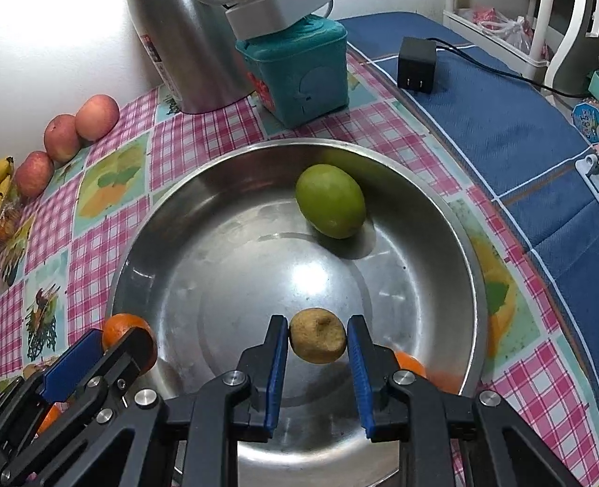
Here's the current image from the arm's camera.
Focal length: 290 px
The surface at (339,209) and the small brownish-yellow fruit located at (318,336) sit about 7.9 cm from each other.
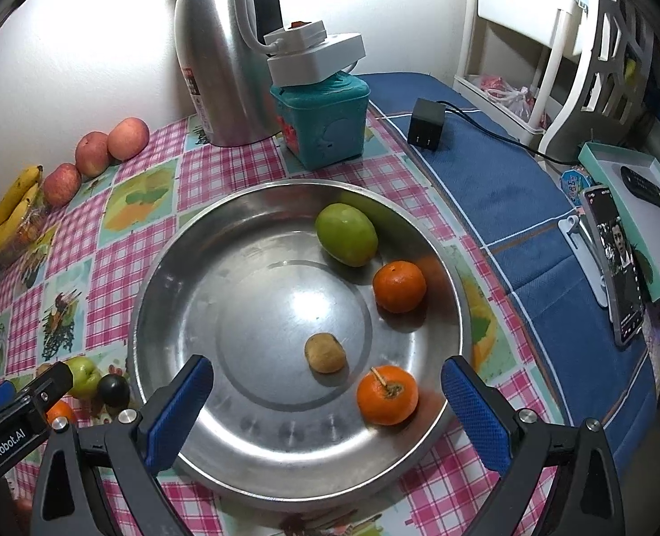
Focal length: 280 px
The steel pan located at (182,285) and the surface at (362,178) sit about 19.2 cm from each other.
